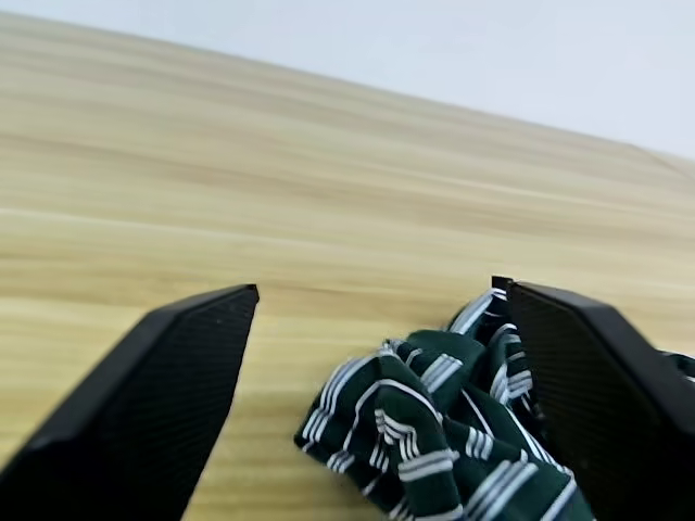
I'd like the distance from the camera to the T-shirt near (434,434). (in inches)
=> Approximately 4.9in.
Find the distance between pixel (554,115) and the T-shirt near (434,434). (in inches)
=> Approximately 29.2in.
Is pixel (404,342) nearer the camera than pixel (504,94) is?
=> Yep.
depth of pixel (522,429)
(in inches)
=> Approximately 5.9in.
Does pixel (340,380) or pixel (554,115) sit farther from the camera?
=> Pixel (554,115).
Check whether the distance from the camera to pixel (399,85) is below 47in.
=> Yep.
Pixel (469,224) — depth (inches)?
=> Approximately 13.4in.
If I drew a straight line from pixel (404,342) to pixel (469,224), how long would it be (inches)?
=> Approximately 8.1in.
